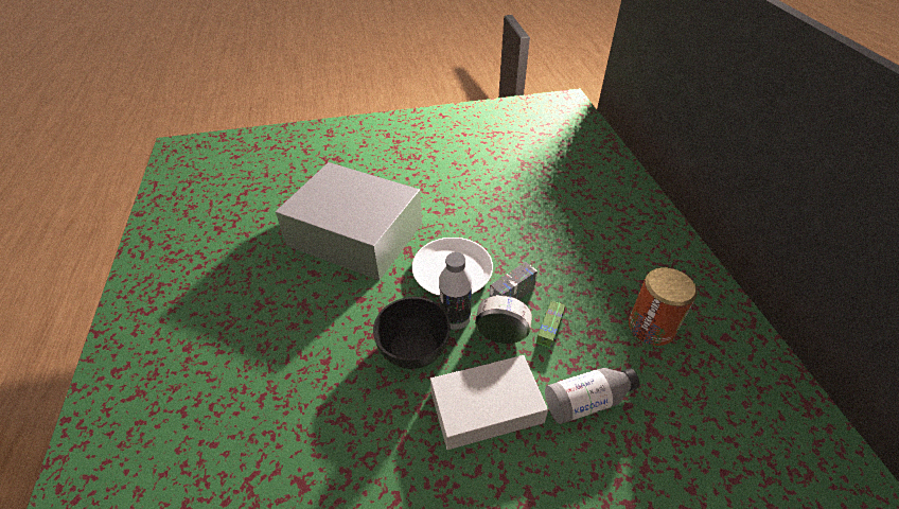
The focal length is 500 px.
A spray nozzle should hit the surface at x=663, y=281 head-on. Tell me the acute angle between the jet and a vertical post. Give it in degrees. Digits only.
0
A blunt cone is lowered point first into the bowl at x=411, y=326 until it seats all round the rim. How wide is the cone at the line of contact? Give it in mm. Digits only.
110
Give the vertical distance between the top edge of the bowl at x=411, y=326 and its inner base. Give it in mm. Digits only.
52
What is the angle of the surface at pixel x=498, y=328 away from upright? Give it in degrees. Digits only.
0
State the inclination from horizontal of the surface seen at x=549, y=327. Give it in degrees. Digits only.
0
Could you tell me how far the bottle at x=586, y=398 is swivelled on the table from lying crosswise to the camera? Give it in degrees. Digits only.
18
